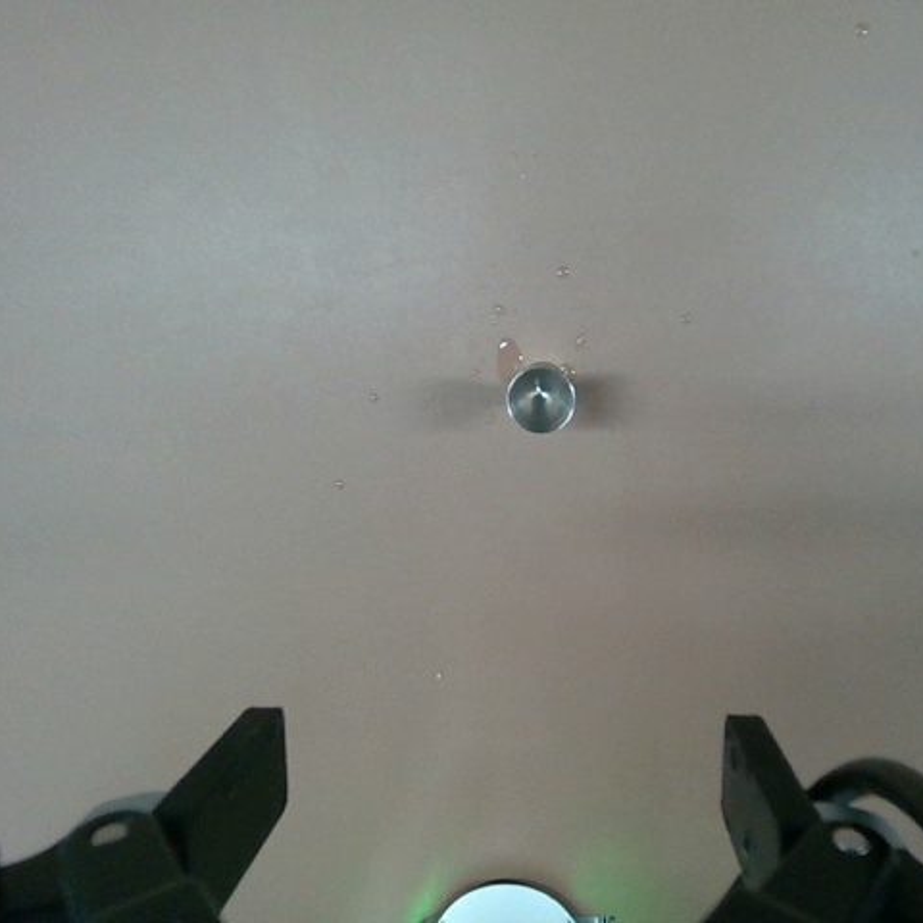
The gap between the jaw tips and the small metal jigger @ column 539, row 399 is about 382 millimetres.
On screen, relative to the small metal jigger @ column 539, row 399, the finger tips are lower.
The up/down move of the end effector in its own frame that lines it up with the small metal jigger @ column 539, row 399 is 80 millimetres up.
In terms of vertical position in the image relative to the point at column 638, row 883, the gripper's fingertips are further up.
